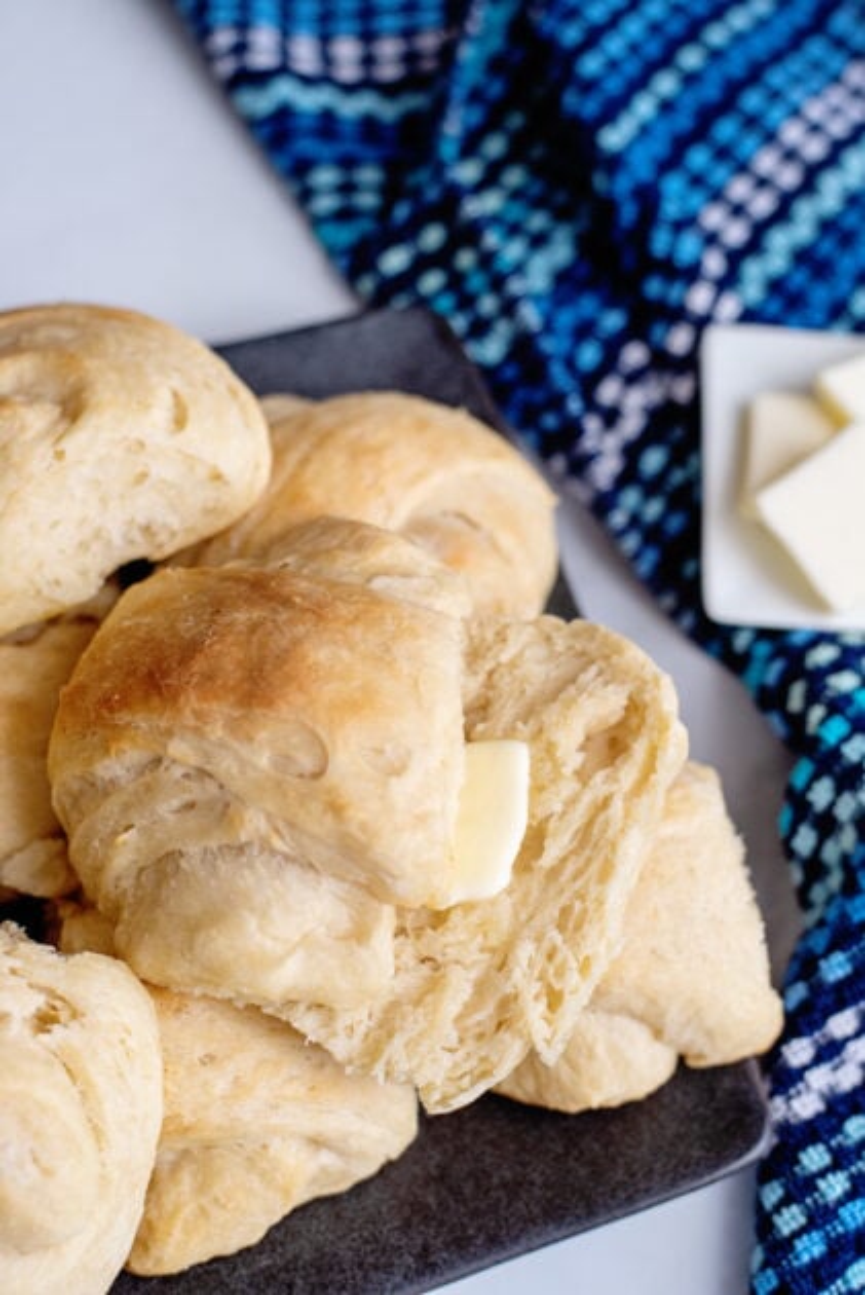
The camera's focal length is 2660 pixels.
In terms of distance to the camera, which is greater: the butter slice at <490, 819> or the surface at <317, 62>?
the surface at <317, 62>

In terms of distance to the camera, which is greater: the surface at <590, 1034> or the surface at <524, 167>?
the surface at <524, 167>

how far the dinner roll at <553, 880> from the golden brown roll at <352, 802>
Use inches. A rough figure will do.
2 inches

Distance from the surface at <183, 514> to the butter slice at <490, 819>? Use inches. A rough figure will do.
3 inches

Depth reading at the dinner roll at <553, 880>? Use inches. A rough figure will do.
17 inches

Tell me the distance between the surface at <590, 1034> and the surface at <317, 62>. Use inches. A rough figure will do.
9 inches

If I'm looking through this camera, how far away is the golden brown roll at <352, 802>? Use inches. A rough figure will do.
16 inches

Find out if the surface at <183, 514> is farther than 23 inches from the camera
nope

